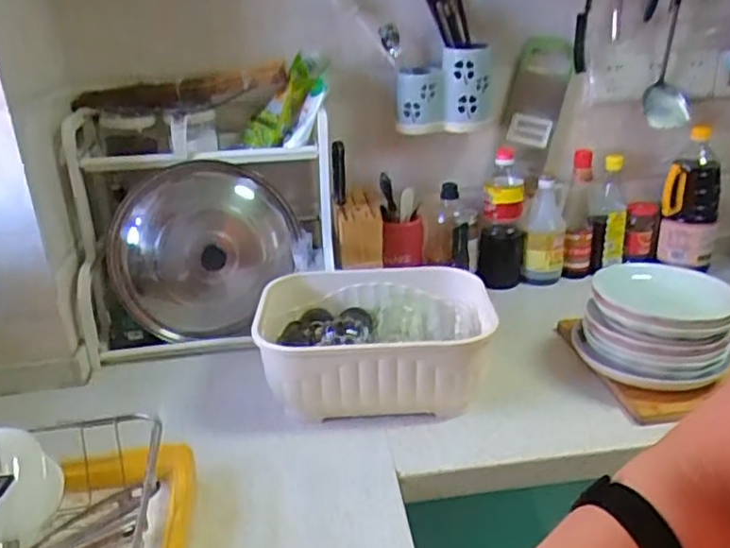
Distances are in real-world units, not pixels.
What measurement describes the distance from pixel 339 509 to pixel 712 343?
55.3 centimetres

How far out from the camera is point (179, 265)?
1.164 meters

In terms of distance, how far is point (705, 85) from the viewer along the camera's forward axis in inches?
48.93

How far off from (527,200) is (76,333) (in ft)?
2.686

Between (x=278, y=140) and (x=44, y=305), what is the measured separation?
445 millimetres

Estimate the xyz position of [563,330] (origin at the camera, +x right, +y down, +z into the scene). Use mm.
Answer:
(336, 95, 1099)

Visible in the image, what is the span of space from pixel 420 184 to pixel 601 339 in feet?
1.461

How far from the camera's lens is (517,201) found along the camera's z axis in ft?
4.045

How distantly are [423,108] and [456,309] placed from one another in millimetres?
383

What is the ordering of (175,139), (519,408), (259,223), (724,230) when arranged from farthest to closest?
(724,230) > (259,223) > (175,139) > (519,408)

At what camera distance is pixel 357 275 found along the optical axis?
104.9 centimetres

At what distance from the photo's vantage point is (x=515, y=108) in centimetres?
123.5

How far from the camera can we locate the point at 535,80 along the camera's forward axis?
124.7cm

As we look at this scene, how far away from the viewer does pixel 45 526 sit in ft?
2.336

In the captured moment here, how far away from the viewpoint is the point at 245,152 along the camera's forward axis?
3.485 ft

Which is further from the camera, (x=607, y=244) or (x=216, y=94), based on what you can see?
(x=607, y=244)

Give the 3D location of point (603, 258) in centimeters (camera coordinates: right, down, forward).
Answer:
(48.0, -3.1, 130.0)

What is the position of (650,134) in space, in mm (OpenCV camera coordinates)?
(563, -275, 1274)

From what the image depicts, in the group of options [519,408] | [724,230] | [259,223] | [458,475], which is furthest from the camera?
[724,230]

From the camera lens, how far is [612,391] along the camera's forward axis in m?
0.939

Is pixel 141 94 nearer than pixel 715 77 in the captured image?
Yes

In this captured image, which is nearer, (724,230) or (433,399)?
(433,399)

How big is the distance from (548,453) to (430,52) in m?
0.827
